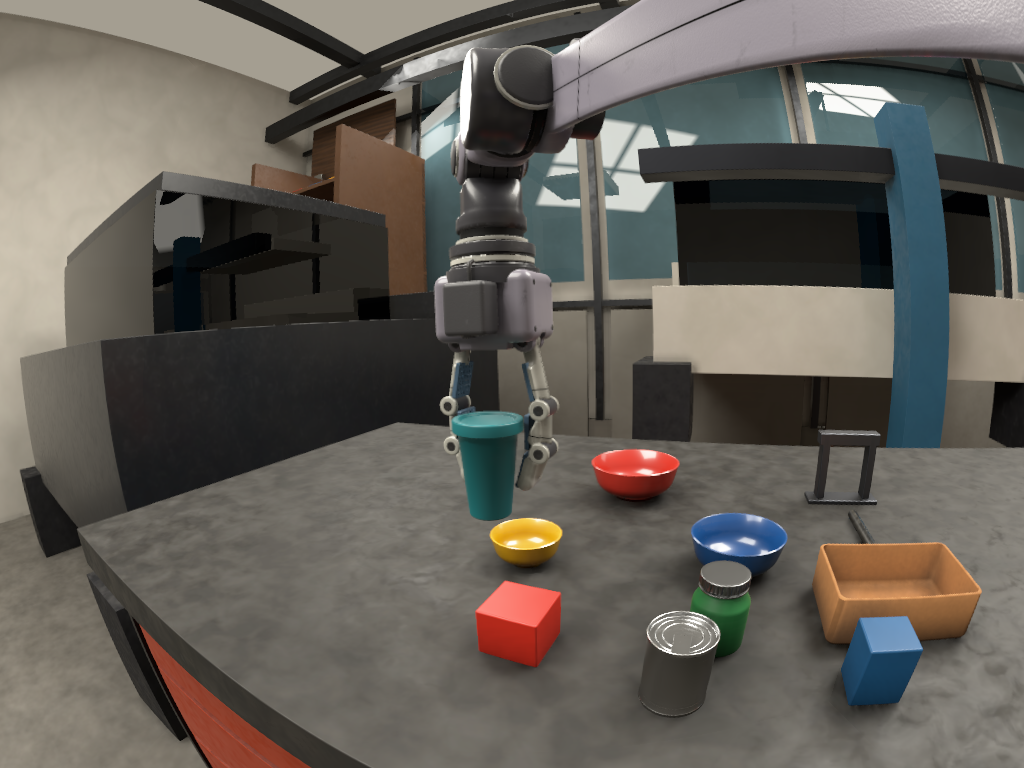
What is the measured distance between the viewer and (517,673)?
35.9 centimetres

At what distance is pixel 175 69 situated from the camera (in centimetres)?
295.0

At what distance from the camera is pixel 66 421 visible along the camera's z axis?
110.2 cm

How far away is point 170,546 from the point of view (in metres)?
0.552

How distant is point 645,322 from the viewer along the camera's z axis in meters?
3.433

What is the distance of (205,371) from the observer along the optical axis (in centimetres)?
110.2

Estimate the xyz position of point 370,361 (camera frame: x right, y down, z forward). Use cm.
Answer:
(-54.7, -8.7, 175.7)

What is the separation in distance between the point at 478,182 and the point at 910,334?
1954mm

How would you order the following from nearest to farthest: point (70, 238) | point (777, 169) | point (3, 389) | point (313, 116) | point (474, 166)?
point (474, 166) < point (777, 169) < point (3, 389) < point (70, 238) < point (313, 116)

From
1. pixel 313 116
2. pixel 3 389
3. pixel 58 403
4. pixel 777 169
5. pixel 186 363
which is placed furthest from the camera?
pixel 313 116

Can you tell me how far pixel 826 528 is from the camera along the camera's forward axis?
56.0cm

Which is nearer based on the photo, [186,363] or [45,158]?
[186,363]

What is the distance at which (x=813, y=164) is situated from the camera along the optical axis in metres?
1.509

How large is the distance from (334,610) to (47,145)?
4370 millimetres

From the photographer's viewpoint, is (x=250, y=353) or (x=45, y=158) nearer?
(x=250, y=353)

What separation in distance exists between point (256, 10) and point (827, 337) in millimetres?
4659

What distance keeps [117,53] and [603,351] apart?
5156 mm

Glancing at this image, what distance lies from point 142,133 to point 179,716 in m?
4.500

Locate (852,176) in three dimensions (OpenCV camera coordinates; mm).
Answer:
(1455, -886, 1497)

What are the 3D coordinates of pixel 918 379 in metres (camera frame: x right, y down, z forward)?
(1.649, -0.018, 1.402)

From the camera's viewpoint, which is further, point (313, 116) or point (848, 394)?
point (313, 116)

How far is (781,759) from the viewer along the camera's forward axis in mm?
218

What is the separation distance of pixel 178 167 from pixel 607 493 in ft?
15.289
